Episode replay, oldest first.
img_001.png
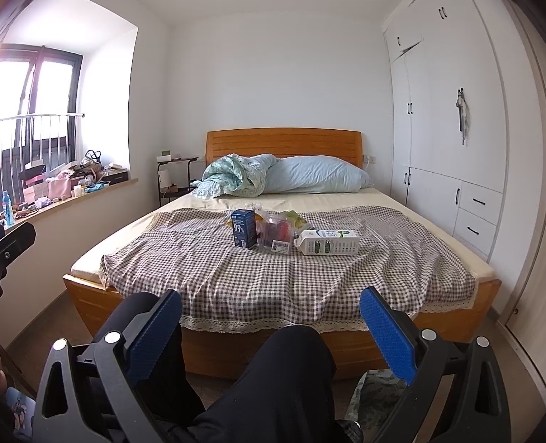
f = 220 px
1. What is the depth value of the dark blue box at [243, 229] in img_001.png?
0.74 meters.
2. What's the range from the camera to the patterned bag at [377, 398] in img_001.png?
0.49 meters.
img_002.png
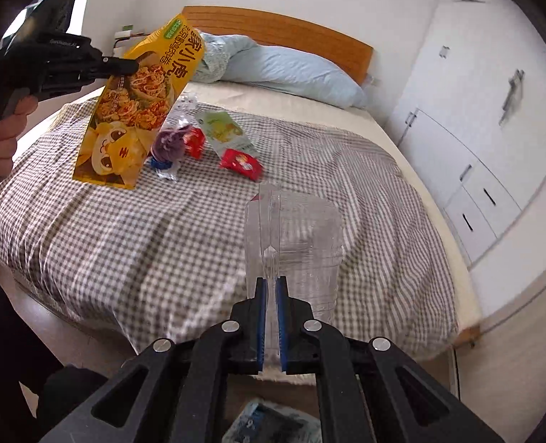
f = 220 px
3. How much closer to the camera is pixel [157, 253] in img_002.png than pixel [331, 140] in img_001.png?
1.94 meters.
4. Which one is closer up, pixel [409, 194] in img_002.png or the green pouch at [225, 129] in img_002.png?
The green pouch at [225, 129] in img_002.png.
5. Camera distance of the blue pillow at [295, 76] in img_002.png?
1.08 meters.
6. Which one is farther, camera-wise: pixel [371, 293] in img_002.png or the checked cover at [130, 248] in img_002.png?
Pixel [371, 293] in img_002.png.
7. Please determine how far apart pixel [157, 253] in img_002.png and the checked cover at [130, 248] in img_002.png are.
0.05 meters.
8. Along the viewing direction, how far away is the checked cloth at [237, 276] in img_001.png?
0.60 meters.
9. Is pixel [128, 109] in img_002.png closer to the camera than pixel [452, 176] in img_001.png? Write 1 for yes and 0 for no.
1
